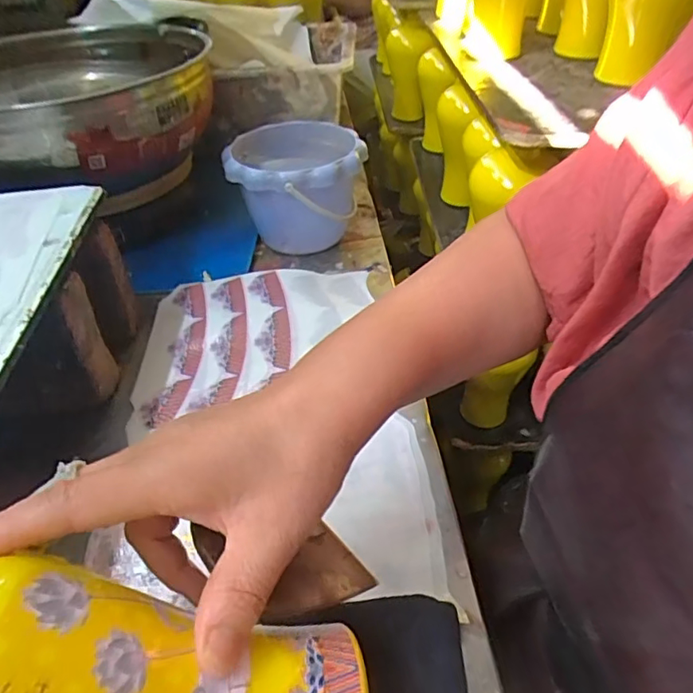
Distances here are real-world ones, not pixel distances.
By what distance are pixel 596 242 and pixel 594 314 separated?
3.7 centimetres

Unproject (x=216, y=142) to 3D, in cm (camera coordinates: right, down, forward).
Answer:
(-21.3, -33.4, 91.2)

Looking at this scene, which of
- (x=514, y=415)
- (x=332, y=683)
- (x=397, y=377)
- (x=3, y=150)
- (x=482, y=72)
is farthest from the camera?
(x=514, y=415)

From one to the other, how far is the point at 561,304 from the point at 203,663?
0.854ft

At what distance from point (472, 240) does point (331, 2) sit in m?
2.218

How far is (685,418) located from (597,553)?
0.065 meters

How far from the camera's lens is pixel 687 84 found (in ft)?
0.734

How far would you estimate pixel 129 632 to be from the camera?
198mm

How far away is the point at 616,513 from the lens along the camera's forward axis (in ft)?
0.682

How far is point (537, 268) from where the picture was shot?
0.338m

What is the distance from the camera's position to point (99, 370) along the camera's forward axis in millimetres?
467

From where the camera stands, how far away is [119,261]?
53.3cm

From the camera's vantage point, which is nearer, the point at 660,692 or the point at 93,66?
the point at 660,692

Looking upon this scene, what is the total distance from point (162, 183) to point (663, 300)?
1.917 feet

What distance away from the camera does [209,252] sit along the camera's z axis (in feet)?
2.517

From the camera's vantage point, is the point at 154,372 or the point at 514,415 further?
the point at 514,415

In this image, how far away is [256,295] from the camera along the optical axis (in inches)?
23.44

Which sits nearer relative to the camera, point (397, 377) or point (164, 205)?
point (397, 377)

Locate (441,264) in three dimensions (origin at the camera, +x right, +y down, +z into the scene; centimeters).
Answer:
(6.0, -5.2, 35.2)

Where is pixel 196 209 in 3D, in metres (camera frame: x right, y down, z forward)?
(-0.203, -0.185, 0.754)

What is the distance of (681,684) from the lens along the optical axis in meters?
0.180

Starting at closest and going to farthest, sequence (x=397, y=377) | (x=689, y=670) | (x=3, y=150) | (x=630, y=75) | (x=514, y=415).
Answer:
(x=689, y=670)
(x=397, y=377)
(x=3, y=150)
(x=630, y=75)
(x=514, y=415)

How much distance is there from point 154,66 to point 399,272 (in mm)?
679
